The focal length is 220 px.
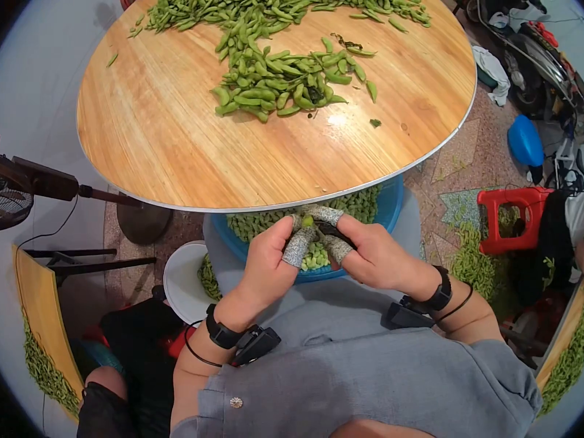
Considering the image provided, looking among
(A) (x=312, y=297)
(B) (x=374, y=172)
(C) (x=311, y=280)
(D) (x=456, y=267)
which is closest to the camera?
(B) (x=374, y=172)

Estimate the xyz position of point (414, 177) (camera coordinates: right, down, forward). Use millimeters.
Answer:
(653, -215, 1053)

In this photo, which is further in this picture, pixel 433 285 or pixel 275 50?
pixel 275 50

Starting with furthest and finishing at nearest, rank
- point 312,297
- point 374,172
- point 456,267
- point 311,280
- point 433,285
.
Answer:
point 456,267, point 311,280, point 312,297, point 374,172, point 433,285

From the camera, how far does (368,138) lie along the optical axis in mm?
296

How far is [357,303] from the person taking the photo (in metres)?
0.333

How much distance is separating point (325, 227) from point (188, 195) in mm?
197

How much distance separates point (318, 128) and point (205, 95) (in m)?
0.198

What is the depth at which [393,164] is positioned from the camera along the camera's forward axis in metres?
0.295

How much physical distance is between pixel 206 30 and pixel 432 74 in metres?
0.473

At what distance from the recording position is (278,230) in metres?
0.251

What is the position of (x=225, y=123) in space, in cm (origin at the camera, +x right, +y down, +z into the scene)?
(-10.1, -14.2, 30.3)

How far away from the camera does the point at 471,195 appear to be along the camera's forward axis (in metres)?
1.037

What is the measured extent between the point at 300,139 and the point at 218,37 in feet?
0.957

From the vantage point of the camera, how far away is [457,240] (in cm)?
101.2

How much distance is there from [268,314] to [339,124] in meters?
0.339

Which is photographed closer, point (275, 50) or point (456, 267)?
point (275, 50)

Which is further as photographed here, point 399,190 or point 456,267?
point 456,267

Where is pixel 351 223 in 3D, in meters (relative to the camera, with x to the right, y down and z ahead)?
(0.066, 0.006, 0.241)

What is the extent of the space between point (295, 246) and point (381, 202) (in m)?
0.326

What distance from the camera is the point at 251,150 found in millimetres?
300

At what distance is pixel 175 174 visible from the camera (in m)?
0.300

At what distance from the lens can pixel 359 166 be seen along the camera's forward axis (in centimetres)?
29.5
